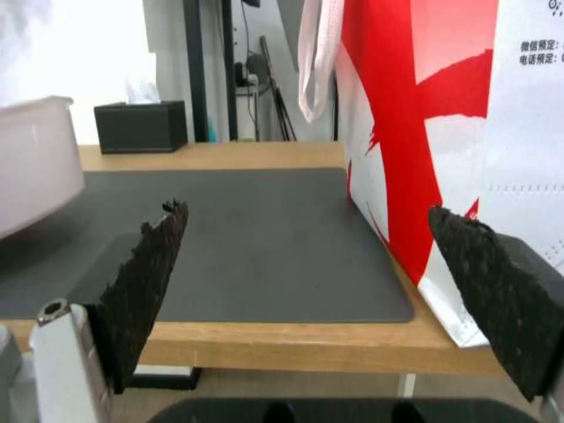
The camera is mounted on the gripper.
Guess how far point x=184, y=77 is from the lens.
~1099mm.
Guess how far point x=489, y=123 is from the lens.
~189mm.
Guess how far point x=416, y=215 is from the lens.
~248mm.
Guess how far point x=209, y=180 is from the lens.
~573mm.
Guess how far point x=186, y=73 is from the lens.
~1105mm.
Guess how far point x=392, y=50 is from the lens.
~230mm.
